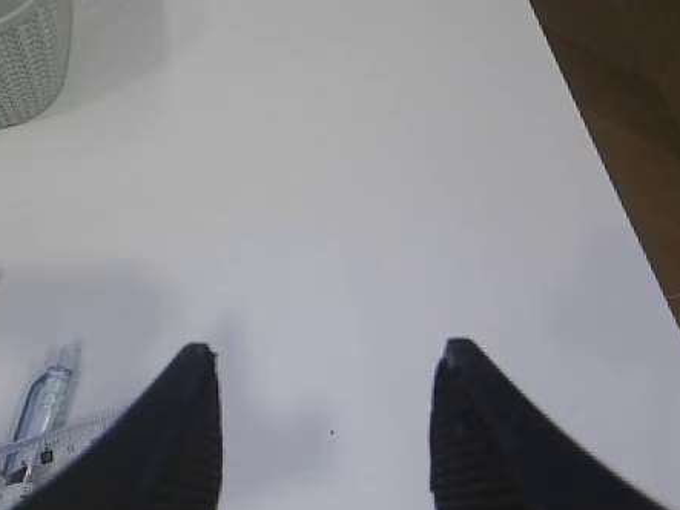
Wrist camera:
- farther item, point (421, 128) vs point (421, 424): point (421, 128)
- camera range to point (103, 65): 43.0 centimeters
- range to point (591, 215): 42.3 centimeters
- distance camera to point (217, 300): 37.6 centimeters
